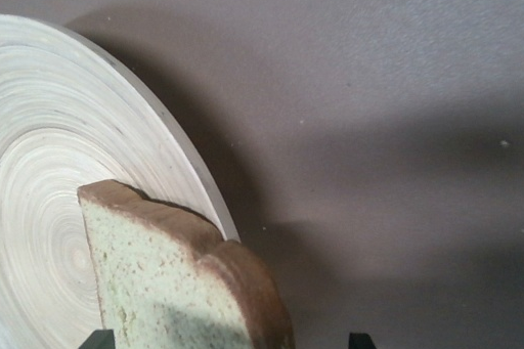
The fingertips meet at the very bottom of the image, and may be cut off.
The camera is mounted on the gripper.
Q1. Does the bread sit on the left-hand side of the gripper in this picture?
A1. yep

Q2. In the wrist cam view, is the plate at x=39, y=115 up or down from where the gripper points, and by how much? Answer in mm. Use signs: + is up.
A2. +101

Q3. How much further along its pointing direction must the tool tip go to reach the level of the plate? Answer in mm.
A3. 85

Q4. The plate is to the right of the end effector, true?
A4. nope

